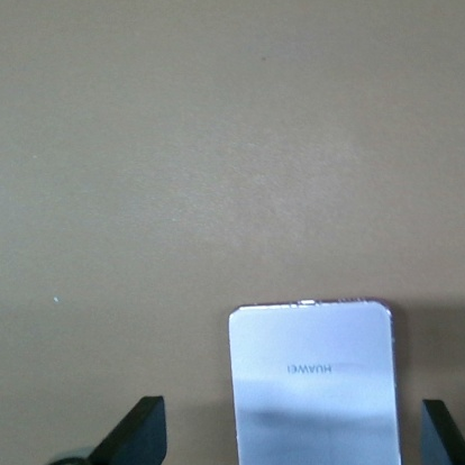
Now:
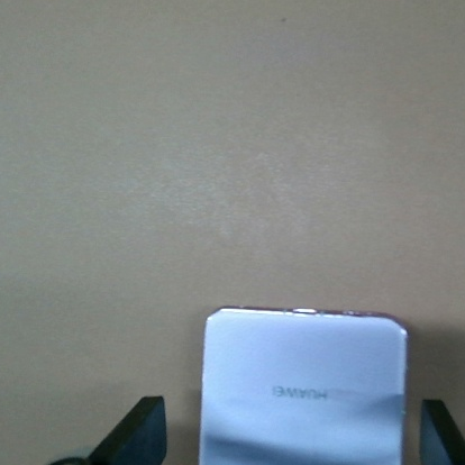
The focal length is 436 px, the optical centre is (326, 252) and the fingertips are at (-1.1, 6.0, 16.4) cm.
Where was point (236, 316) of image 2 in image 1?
[251, 312]
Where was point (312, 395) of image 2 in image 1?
[320, 369]
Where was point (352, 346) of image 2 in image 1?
[347, 327]
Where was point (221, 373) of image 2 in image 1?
[246, 359]
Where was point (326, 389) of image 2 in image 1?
[330, 363]
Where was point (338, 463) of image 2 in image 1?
[346, 423]
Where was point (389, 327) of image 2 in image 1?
[376, 309]
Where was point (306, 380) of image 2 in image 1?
[313, 358]
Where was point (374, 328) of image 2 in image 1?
[364, 311]
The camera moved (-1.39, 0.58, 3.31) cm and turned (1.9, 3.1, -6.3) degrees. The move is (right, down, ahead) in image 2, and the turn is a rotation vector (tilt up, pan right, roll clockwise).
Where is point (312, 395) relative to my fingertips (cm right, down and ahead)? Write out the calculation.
Match in image 1: (320, 369)
Lens distortion: small
With the camera's turn undone = (320, 369) rotated by (-1.9, -3.1, 6.3) degrees = (282, 382)
Shift in x = 282 - 312 = -30 px
Pixels from centre = 282 - 326 = -44 px
Depth = (focal length · move right - pixels from centre · move ahead) / shift = (436 · (-1.39) - (-44) · 3.31) / (-30) = (-606.04 - (-145.64)) / (-30) = -460.4 / (-30) = 15.3 cm
Right of the camera = (x - centre x) · depth / focal length = (312 - 326) · 15.3 / 436 = -0.5 cm
Down from the camera = (y - centre y) · depth / focal length = (395 - 252) · 15.3 / 436 = 5.0 cm
From the fingertips = (right, down, depth) - fingertips = (-0.5, 5.0, 15.3) - (-1.1, 6.0, 16.4) = (0.6, -1.0, -1.1) cm
Is that point where the fingertips would close? maybe
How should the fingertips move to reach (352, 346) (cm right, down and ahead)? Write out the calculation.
Match in image 1: (347, 327)
Lens distortion: small
With the camera's turn undone = (347, 327) rotated by (-1.9, -3.1, 6.3) degrees = (314, 342)
Shift in x = 314 - 352 = -38 px
Pixels from centre = 314 - 326 = -12 px
Depth = (focal length · move right - pixels from centre · move ahead) / shift = (436 · (-1.39) - (-12) · 3.31) / (-38) = (-606.04 - (-39.72)) / (-38) = -566.32 / (-38) = 14.9 cm
Right of the camera = (x - centre x) · depth / focal length = (352 - 326) · 14.9 / 436 = 0.9 cm
Down from the camera = (y - centre y) · depth / focal length = (346 - 252) · 14.9 / 436 = 3.2 cm
From the fingertips = (right, down, depth) - fingertips = (0.9, 3.2, 14.9) - (-1.1, 6.0, 16.4) = (2.0, -2.8, -1.5) cm
Is that point where the fingertips would close? no
